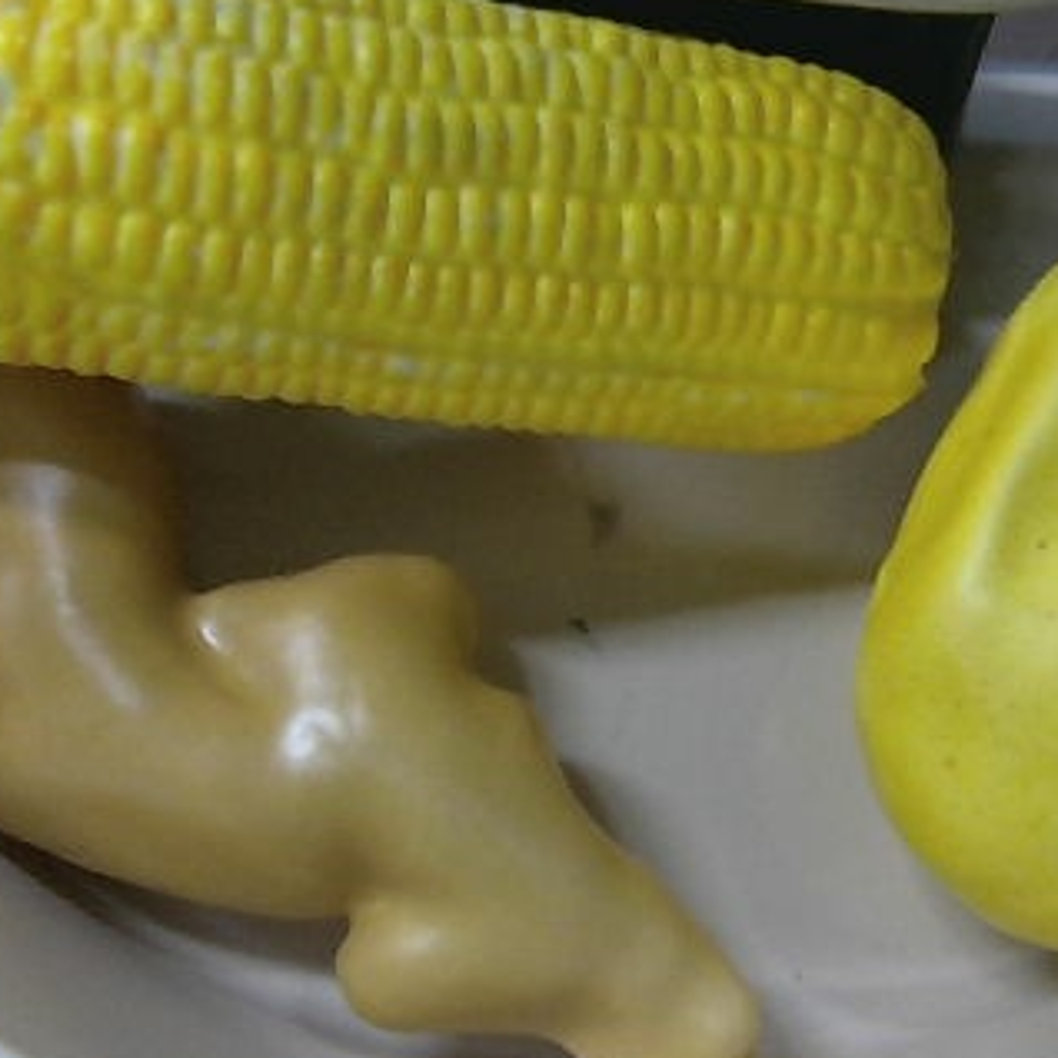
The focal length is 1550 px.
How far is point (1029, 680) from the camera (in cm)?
18.1
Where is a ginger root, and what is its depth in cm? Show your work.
Location: (274, 746)
Endpoints: (210, 904), (390, 555)
Size in pixels = √((390 - 210)² + (904 - 555)²) = 393 px
Actual size ≈ 4.6 cm
Distance = focal length · actual size / size in pixels = 1550 · 4.6 / 393 = 18.1 cm
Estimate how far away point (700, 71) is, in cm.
18.9
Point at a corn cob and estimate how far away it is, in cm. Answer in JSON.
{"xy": [148, 164], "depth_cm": 16.5}
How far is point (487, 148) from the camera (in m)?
0.18
